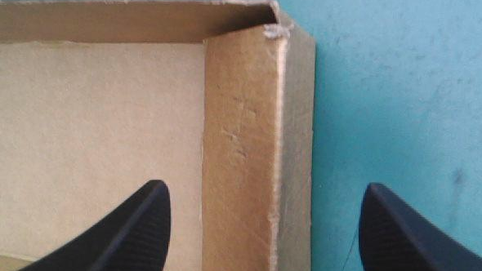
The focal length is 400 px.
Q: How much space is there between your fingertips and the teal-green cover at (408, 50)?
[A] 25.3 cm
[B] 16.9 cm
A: B
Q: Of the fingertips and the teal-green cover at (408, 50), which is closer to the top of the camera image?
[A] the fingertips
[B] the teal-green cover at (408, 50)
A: B
